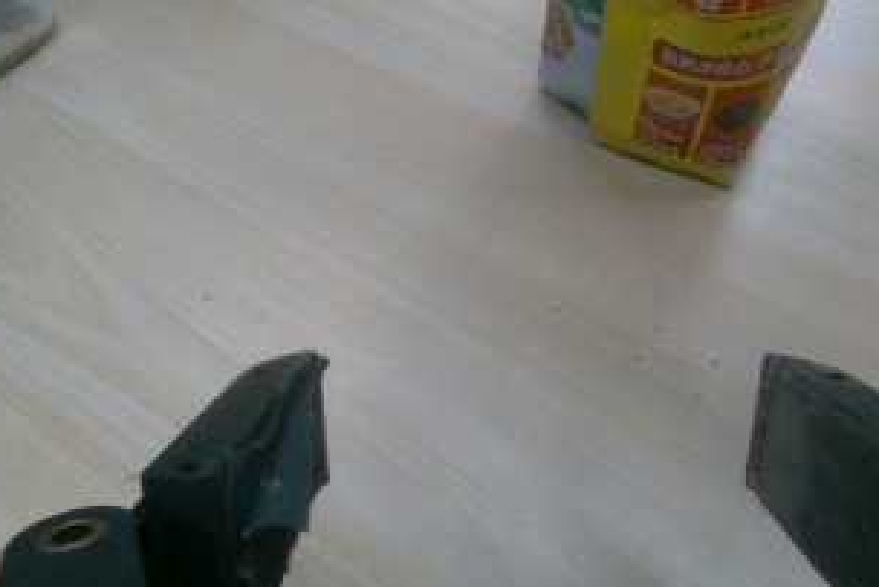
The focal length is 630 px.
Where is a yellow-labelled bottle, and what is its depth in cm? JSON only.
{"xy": [683, 73], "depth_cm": 16.0}
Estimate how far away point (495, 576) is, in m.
0.130
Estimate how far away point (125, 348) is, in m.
0.160
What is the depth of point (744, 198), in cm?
19.1
